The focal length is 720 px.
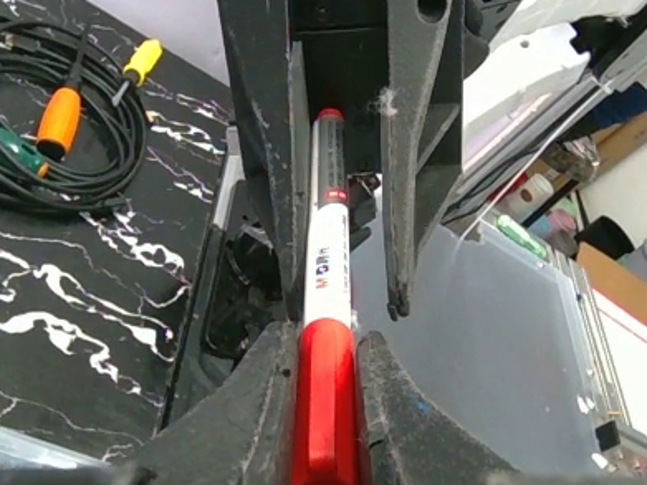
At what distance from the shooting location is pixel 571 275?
1.032 metres

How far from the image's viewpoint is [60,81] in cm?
60.2

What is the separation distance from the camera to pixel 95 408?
1.506 feet

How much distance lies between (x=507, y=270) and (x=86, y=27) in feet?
1.871

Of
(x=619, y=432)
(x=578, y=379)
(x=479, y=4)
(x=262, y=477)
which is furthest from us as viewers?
(x=578, y=379)

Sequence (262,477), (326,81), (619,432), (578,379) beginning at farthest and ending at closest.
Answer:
(578,379), (619,432), (326,81), (262,477)

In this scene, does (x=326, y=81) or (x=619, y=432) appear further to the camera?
(x=619, y=432)

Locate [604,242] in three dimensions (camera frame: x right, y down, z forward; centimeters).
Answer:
(112.4, 0.0, 283.0)

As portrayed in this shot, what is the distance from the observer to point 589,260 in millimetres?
1495

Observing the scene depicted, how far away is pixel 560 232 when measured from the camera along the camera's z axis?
252.9 centimetres

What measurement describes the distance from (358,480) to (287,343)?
0.091 ft

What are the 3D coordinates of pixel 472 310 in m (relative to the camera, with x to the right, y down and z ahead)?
(0.168, 0.077, 0.804)

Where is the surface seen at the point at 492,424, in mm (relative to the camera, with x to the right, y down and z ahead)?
(167, 180, 703)

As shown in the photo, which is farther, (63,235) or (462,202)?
(462,202)

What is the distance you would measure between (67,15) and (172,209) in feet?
0.757

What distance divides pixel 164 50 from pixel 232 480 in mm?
723

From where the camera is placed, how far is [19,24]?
1.994ft

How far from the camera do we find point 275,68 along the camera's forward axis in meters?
0.189

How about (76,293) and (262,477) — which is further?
(76,293)

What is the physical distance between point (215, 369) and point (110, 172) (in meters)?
0.175

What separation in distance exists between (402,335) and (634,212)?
2.668 m

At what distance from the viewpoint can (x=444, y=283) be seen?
31.62 inches

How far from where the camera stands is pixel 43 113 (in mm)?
569
